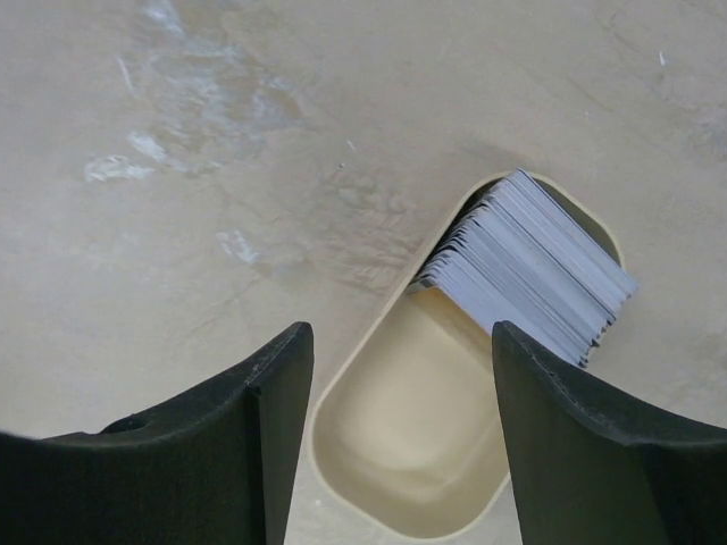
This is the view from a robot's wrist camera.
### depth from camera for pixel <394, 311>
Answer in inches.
Depth: 11.0 in.

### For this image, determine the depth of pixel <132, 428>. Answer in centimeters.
Maybe 7.3 cm.

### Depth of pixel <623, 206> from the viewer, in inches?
Its depth is about 11.5 in.

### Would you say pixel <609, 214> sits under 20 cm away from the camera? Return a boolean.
False

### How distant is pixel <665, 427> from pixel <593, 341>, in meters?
Best guess: 0.178 m.

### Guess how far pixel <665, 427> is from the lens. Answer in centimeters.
It's 6.6 cm away.

